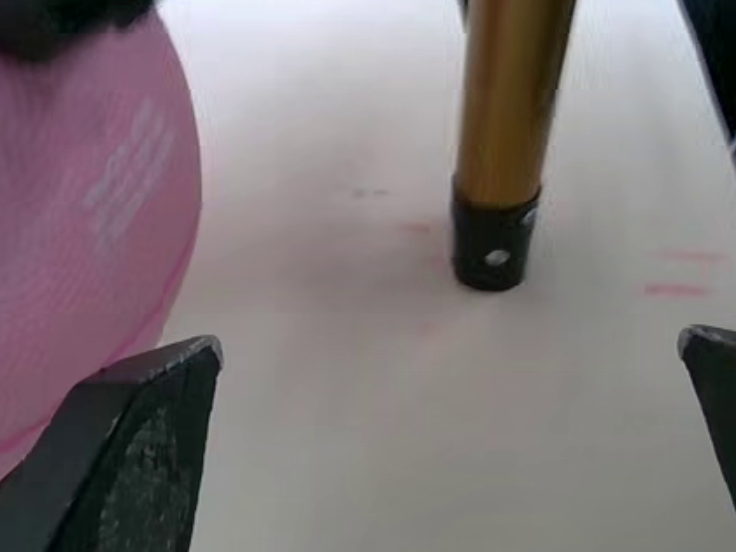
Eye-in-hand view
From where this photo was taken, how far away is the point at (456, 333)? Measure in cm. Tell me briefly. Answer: 24.2 cm.
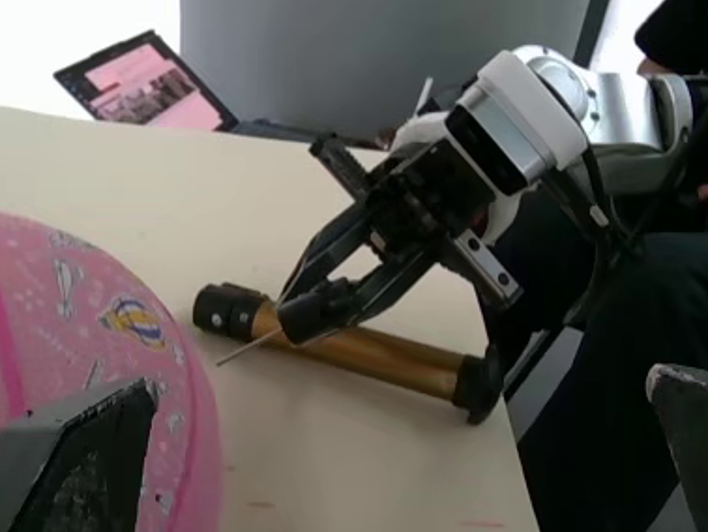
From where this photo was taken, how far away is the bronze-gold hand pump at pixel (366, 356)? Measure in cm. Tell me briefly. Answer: 42.0 cm.
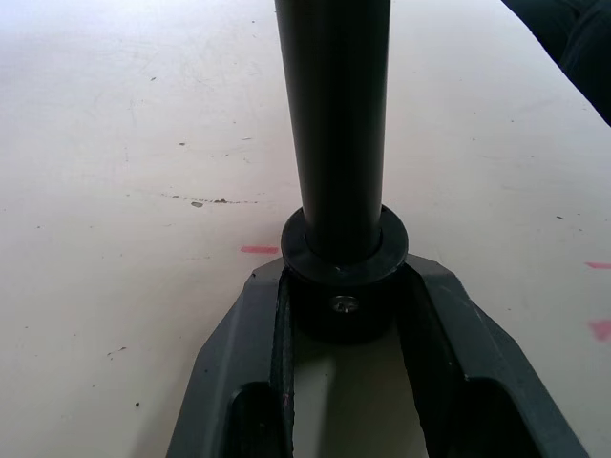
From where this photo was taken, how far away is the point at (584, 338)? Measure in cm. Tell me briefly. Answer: 9.9 cm.
